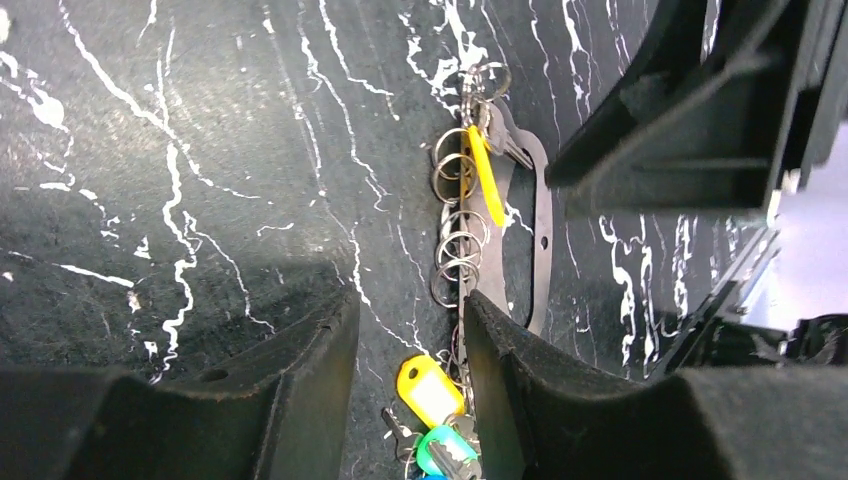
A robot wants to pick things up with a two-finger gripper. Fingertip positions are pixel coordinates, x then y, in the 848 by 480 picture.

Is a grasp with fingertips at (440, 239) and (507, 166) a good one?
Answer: Yes

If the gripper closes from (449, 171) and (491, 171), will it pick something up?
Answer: Yes

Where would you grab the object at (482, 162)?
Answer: [[432, 188], [508, 179]]

